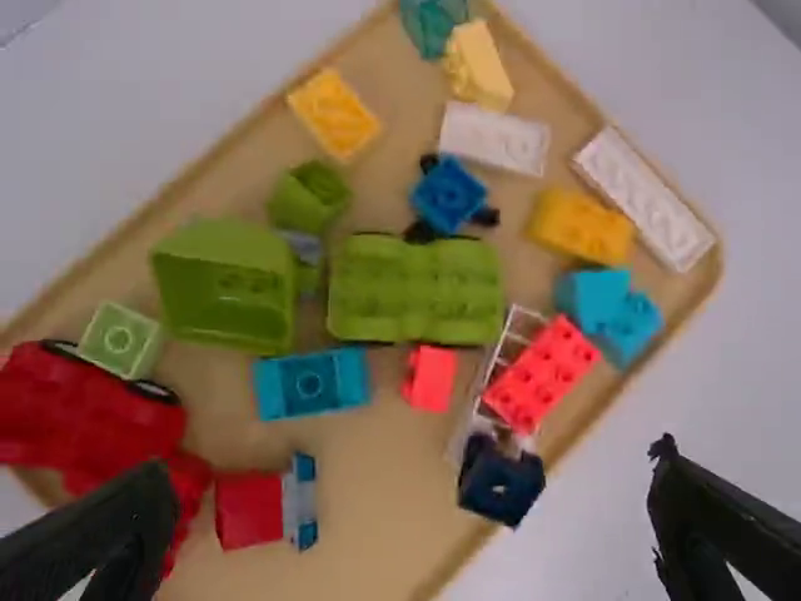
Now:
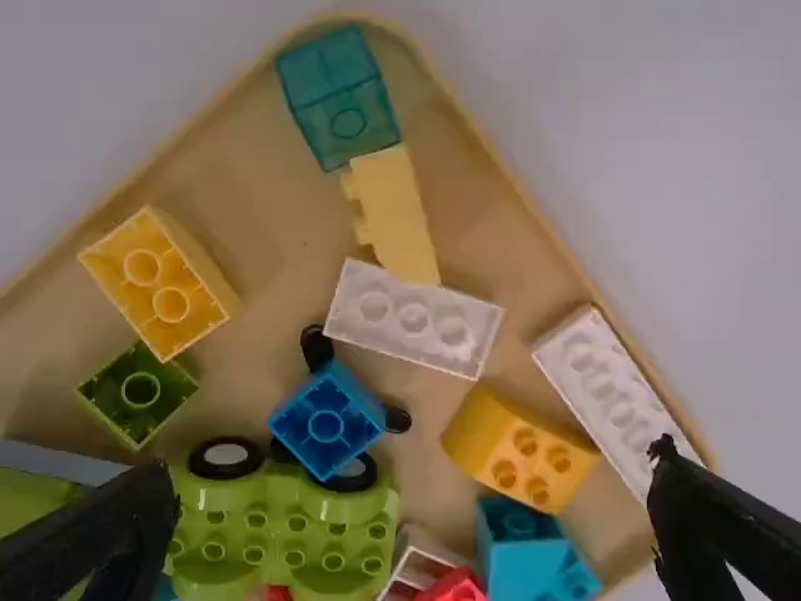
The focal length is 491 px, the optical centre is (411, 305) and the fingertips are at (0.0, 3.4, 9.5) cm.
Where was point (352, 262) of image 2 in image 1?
[452, 103]
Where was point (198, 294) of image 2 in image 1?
[360, 120]
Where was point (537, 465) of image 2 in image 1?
[594, 228]
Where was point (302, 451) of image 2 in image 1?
[435, 213]
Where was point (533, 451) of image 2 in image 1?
[589, 220]
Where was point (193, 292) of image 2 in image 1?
[356, 119]
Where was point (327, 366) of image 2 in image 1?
[445, 158]
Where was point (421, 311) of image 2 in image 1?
[498, 133]
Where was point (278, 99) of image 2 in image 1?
[395, 26]
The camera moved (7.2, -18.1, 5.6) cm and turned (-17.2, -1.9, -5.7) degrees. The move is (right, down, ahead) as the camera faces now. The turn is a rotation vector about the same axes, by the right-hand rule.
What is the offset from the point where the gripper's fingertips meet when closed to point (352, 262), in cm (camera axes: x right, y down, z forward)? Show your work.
In image 1: (452, 103)
Lens distortion: small
Corrected for the turn = (452, 103) rotated by (17.2, 1.9, 5.7) degrees = (511, -94)
Shift in y = -94 - 262 = -356 px
Pixels from centre = -94 - 305 = -399 px
Depth = (focal length · move down - pixels from centre · move ahead) / shift = (491 · (-18.1) - (-399) · 5.6) / (-356) = (-8887.1 - (-2234.4)) / (-356) = -6652.7 / (-356) = 18.7 cm
Right of the camera = (x - centre x) · depth / focal length = (352 - 411) · 18.7 / 491 = -2.2 cm
Down from the camera = (y - centre y) · depth / focal length = (262 - 305) · 18.7 / 491 = -1.6 cm
Offset = (right, down, depth) - fingertips = (-2.2, -1.6, 18.7) - (0.0, 3.4, 9.5) = (-2.2, -5.0, 9.2) cm
Is that point where the fingertips would close? no
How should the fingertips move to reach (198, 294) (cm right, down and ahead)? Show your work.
In image 1: (360, 120)
Lens distortion: small
Corrected for the turn = (360, 120) rotated by (17.2, 1.9, 5.7) degrees = (399, -80)
Shift in y = -80 - 294 = -374 px
Pixels from centre = -80 - 305 = -385 px
Depth = (focal length · move down - pixels from centre · move ahead) / shift = (491 · (-18.1) - (-385) · 5.6) / (-374) = (-8887.1 - (-2156)) / (-374) = -6731.1 / (-374) = 18.0 cm
Right of the camera = (x - centre x) · depth / focal length = (198 - 411) · 18.0 / 491 = -7.8 cm
Down from the camera = (y - centre y) · depth / focal length = (294 - 305) · 18.0 / 491 = -0.4 cm
Offset = (right, down, depth) - fingertips = (-7.8, -0.4, 18.0) - (0.0, 3.4, 9.5) = (-7.8, -3.8, 8.5) cm
Is that point where the fingertips would close? no
